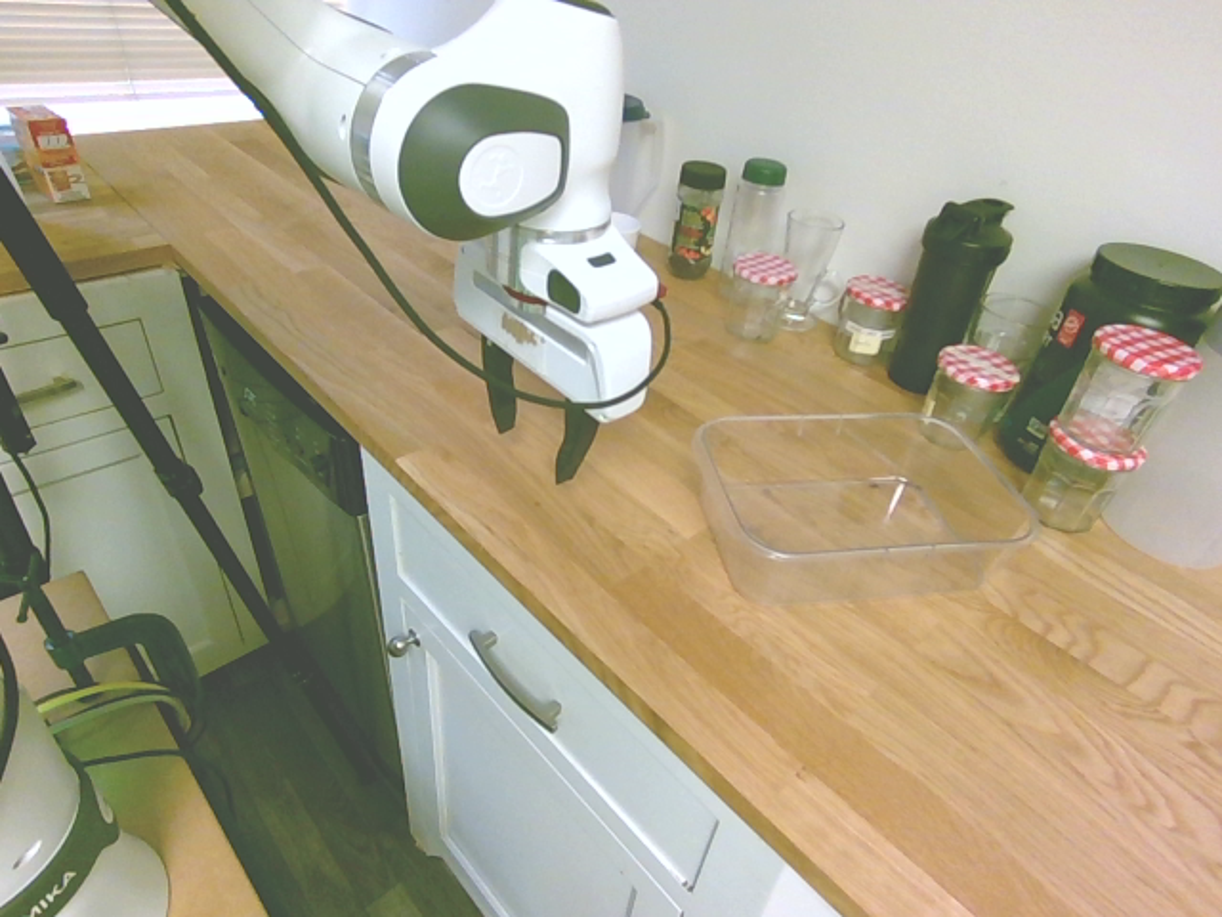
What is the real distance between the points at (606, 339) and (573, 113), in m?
0.137
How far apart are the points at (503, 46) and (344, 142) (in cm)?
10.2
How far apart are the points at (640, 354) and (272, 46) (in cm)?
27.8
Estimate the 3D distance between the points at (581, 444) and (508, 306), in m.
0.121
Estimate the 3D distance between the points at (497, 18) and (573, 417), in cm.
26.8
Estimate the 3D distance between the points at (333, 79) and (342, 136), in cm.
3.3
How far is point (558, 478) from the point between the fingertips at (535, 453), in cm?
4.5
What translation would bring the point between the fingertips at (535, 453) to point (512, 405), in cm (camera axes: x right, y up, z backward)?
-2.1, 4.2, -0.7
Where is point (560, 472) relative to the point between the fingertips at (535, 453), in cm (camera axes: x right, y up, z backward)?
2.4, -1.6, 3.8
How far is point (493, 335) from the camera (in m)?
0.603
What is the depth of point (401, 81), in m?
0.392
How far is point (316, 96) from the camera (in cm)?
42.5
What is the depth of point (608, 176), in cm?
49.3
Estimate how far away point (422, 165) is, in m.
0.386
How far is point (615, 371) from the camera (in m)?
0.507
